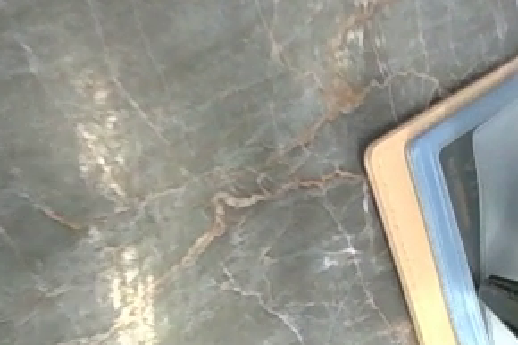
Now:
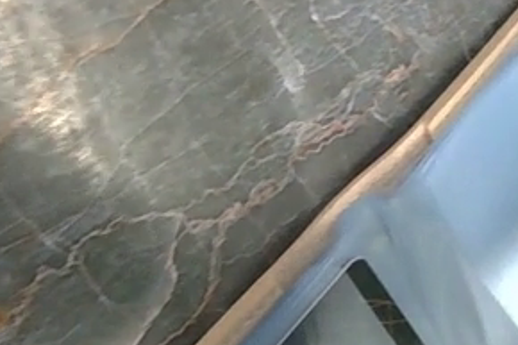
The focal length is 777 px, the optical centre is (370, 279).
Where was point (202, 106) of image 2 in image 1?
[459, 26]
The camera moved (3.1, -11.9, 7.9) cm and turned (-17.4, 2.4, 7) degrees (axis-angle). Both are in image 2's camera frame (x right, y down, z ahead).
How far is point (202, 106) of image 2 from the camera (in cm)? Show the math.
Match in image 1: (459, 26)
Lens distortion: small
Corrected for the turn = (459, 26) rotated by (17.4, -2.4, -7) degrees = (385, -281)
Disparity in y = -281 - 106 = -387 px
Pixels from centre = -281 - 279 = -560 px
Depth = (focal length * move down - pixels from centre * move ahead) / disparity = (777 * (-11.9) - (-560) * 7.9) / (-387) = (-9246.3 - (-4424)) / (-387) = -4822.3 / (-387) = 12.5 cm
